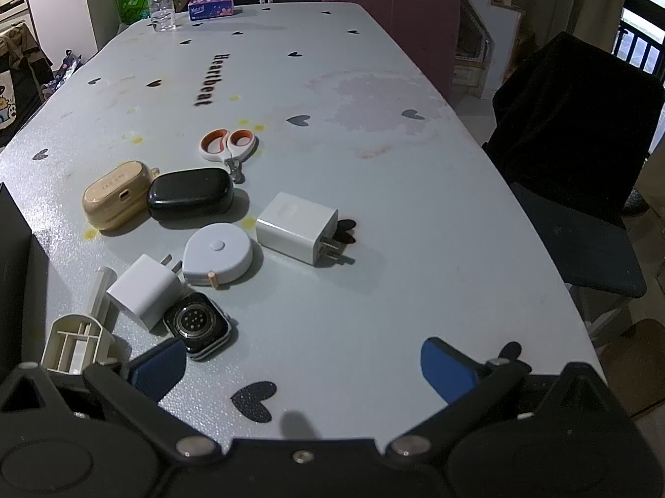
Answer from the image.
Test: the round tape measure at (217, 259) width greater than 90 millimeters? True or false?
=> false
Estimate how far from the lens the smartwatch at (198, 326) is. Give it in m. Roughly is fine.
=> 0.24 meters
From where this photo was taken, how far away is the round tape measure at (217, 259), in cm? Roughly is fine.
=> 27 centimeters
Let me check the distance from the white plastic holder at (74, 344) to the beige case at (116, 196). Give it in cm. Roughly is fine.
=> 13 centimeters
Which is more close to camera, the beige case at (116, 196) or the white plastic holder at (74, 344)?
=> the white plastic holder
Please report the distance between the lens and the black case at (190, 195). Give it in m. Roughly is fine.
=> 0.29 meters
